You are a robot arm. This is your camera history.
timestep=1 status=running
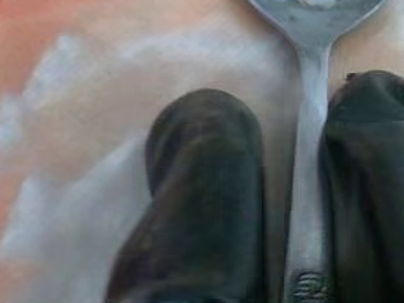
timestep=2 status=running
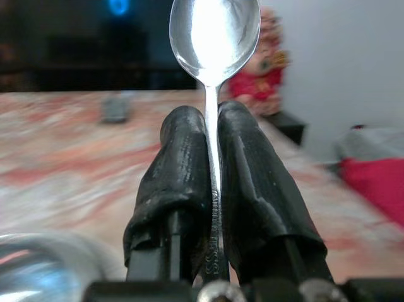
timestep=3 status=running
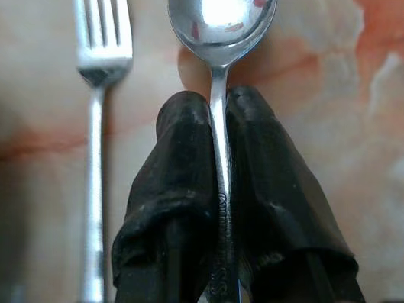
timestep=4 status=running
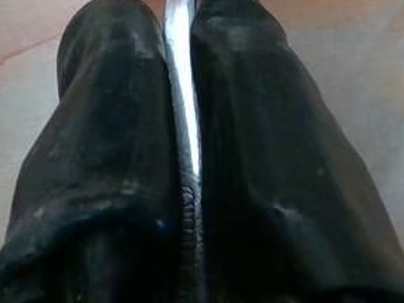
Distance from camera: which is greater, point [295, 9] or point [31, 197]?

point [295, 9]

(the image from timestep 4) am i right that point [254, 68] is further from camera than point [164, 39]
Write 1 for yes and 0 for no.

0

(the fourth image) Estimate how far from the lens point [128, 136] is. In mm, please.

~63 mm

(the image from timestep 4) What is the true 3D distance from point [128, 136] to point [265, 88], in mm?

~18 mm

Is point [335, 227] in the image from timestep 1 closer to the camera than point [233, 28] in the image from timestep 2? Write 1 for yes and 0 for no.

1

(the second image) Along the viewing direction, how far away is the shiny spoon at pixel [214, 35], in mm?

~112 mm

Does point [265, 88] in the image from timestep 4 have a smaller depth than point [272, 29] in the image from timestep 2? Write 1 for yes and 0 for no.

1

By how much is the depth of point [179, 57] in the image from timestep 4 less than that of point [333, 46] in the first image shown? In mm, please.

25 mm

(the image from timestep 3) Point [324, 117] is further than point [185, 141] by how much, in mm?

~49 mm

